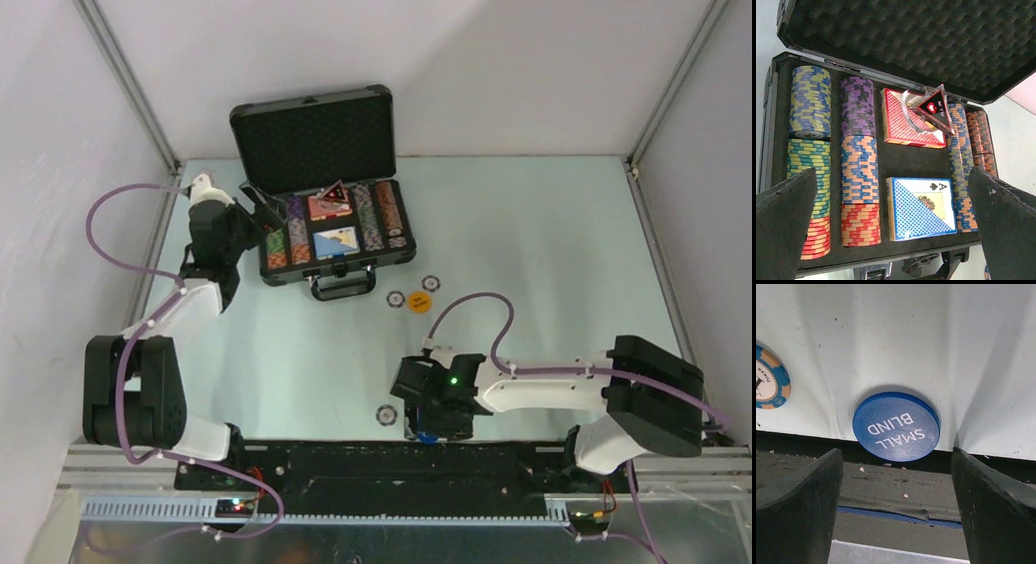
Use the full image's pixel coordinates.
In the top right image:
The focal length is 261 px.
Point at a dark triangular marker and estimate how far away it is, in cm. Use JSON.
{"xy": [935, 108], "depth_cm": 32.6}
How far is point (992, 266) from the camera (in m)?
0.112
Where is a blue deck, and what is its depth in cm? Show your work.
Location: (920, 207)
Opposite edges: (919, 178), (924, 237)
Size in pixels = √((924 - 919)² + (237 - 178)²) = 59 px
Actual size ≈ 6.5 cm
Depth = focal length · actual size / size in pixels = 261 · 6.5 / 59 = 28.8 cm
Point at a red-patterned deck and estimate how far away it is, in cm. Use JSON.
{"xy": [908, 120], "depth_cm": 31.2}
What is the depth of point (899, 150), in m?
0.305
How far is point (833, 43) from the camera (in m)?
0.281
